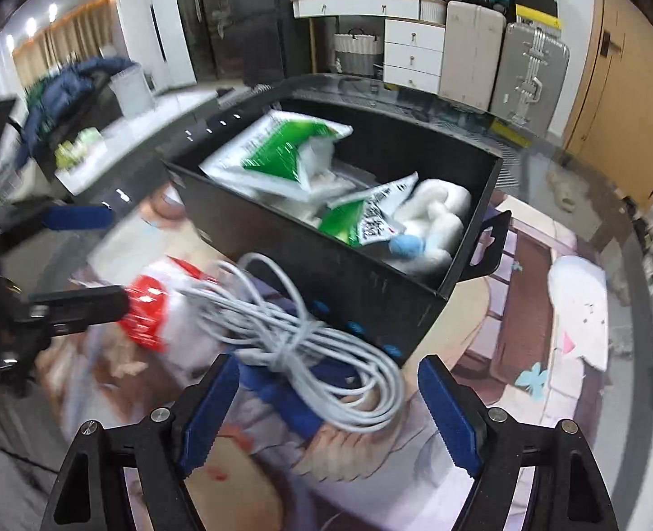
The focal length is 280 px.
Where along the depth axis is point (x=214, y=357), counting from the camera in mm? 144 mm
So how far away from us is point (x=103, y=247) in this picture in mm? 209 mm
How much distance lies between point (x=340, y=245) and point (x=103, y=247), point to point in mm? 254 mm
Distance between point (x=395, y=410) and point (x=188, y=313) please
Measure in mm. 127 mm
What distance separates point (x=507, y=113) from point (x=214, y=357) in mm? 1632 mm
